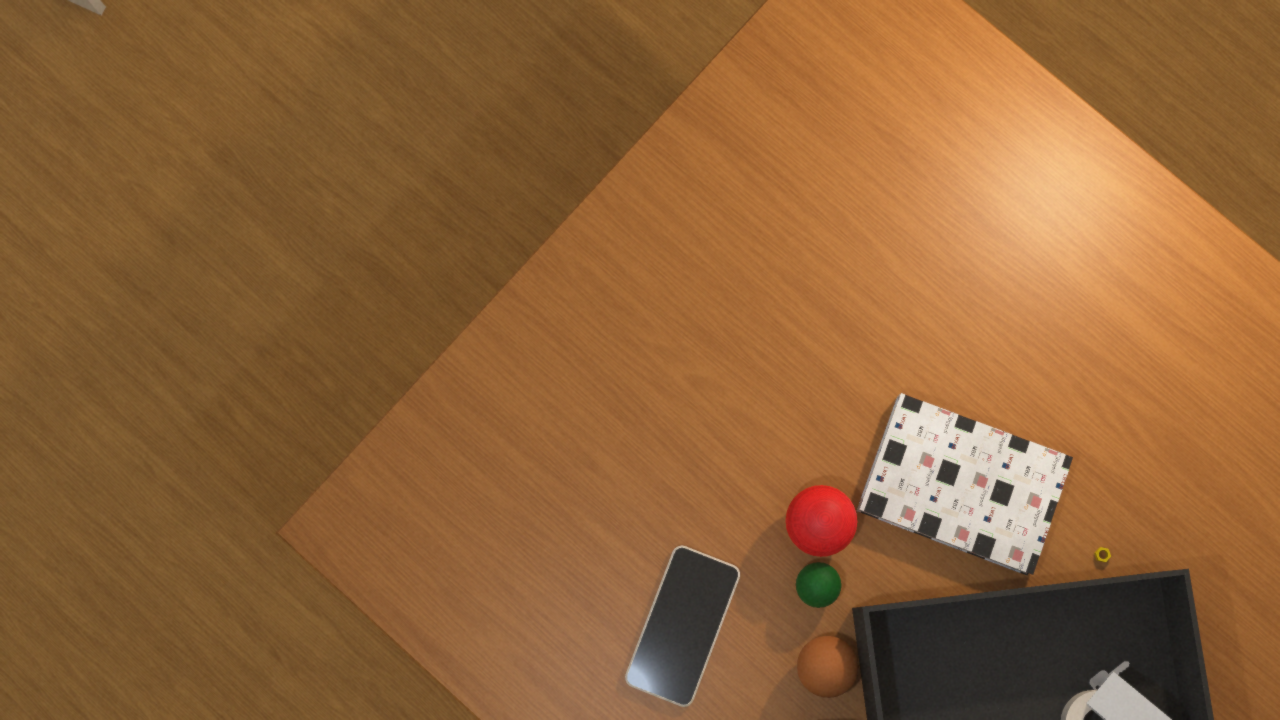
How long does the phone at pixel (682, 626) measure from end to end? 14 cm.
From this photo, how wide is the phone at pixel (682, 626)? 7 cm.
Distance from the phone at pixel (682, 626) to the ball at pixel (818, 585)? 14 cm.
